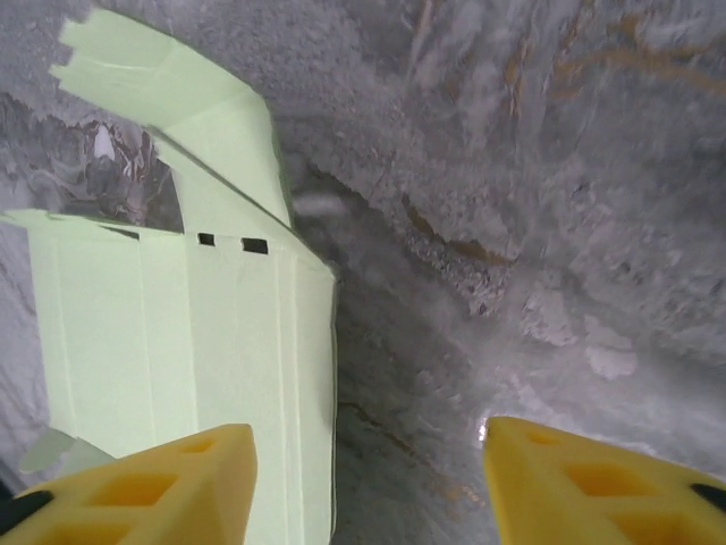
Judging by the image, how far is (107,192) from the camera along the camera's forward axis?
243 millimetres

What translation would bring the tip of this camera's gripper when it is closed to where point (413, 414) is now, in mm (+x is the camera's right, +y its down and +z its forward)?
(15, 12, 56)

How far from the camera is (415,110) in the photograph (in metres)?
0.135

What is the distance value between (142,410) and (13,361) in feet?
0.650

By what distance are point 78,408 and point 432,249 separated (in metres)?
0.286

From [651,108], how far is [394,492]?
0.463ft

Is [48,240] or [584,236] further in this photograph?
[48,240]

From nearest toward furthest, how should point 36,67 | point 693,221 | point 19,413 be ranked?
point 693,221 → point 36,67 → point 19,413

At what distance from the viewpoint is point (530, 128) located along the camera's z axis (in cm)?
11.7

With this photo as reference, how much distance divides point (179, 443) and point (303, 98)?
4.82 inches

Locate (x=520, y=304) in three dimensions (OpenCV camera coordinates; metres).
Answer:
(0.044, 0.009, 0.125)

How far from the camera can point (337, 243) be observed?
0.518ft

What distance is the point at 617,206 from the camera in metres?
0.108

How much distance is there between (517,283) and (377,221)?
0.162ft

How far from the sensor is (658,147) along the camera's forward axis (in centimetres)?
10.2

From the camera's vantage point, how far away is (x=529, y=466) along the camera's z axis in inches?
2.73

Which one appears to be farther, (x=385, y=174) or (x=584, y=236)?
(x=385, y=174)

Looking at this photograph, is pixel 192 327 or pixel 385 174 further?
pixel 192 327

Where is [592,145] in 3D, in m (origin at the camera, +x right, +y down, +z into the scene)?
(0.057, -0.032, 0.110)

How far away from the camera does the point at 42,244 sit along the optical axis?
0.297m

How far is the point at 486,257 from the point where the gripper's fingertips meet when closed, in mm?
63

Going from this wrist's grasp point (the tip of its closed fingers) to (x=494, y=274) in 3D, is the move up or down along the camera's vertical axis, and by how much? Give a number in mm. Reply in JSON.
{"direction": "up", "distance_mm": 35}

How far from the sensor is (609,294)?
0.112m

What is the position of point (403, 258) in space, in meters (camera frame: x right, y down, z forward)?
(0.013, -0.005, 0.144)

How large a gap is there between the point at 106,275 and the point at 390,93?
0.663ft

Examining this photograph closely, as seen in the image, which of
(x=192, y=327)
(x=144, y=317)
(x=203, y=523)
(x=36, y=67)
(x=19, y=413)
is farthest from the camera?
(x=19, y=413)

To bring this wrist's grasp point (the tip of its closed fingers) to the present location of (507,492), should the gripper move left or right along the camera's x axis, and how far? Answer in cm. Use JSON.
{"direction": "right", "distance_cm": 2.5}
